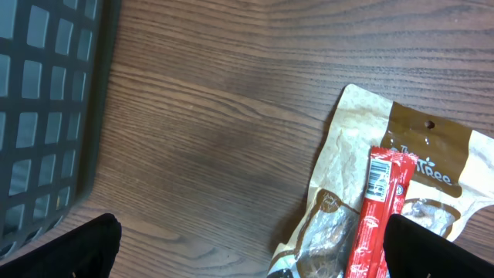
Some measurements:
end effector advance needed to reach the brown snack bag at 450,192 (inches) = 3.7
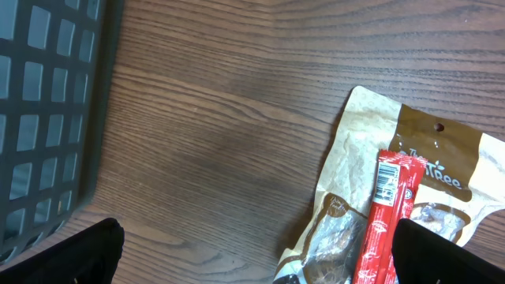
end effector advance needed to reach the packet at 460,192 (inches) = 3.8
